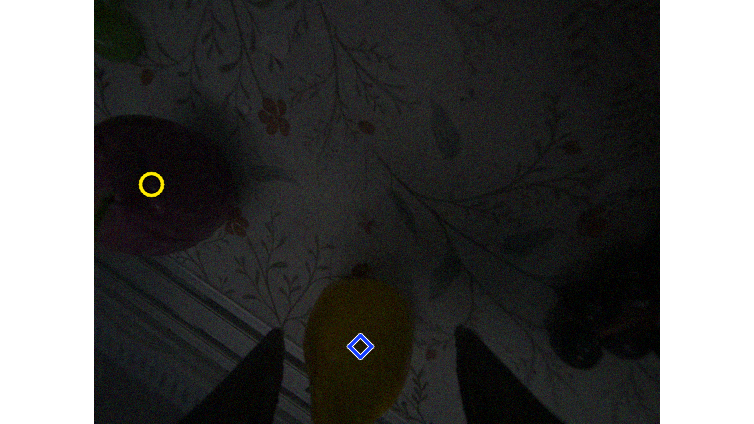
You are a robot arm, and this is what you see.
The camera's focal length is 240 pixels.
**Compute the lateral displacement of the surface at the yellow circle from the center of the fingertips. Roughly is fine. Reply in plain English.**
Best guess: 3 in left.

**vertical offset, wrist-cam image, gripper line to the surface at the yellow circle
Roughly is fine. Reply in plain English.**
Should be 2 in up.

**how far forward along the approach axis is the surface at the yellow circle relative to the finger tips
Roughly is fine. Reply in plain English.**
The surface at the yellow circle: 1 in.

